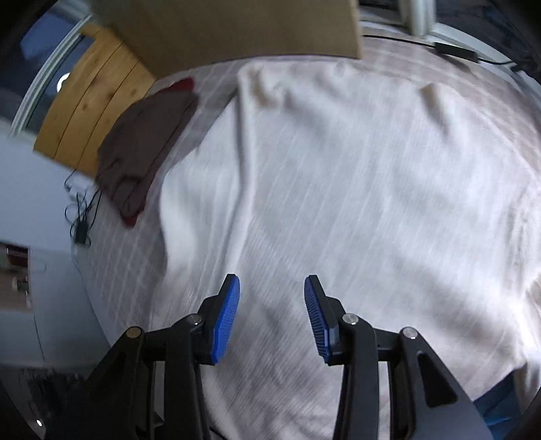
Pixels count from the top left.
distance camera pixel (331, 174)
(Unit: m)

approx. 0.176 m

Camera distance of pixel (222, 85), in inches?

approx. 10.9 in

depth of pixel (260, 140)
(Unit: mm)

approx. 216 mm

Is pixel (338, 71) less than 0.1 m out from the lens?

no

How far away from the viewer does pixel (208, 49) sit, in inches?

approx. 9.7 in

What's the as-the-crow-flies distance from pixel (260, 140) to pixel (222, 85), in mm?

approx. 164 mm

